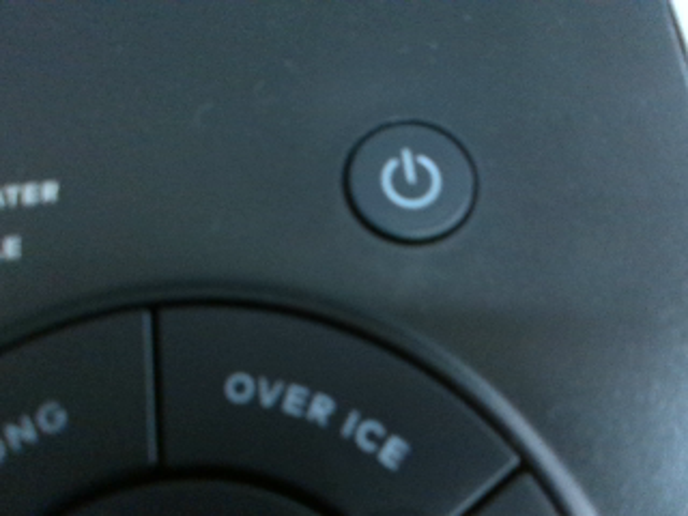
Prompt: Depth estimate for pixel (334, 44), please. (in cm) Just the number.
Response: 6.4

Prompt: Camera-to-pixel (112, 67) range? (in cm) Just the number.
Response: 6.2

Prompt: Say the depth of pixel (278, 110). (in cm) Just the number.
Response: 6.2

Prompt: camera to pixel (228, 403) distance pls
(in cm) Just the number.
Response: 5.3

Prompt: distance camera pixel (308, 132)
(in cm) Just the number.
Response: 6.1

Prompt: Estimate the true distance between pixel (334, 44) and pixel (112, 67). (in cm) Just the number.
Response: 2.1

